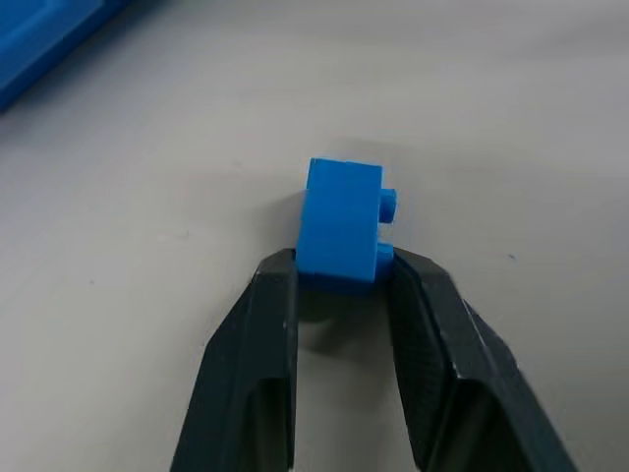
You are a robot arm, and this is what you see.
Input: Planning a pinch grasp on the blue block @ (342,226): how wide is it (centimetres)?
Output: 1.8
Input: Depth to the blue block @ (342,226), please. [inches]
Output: 3.5
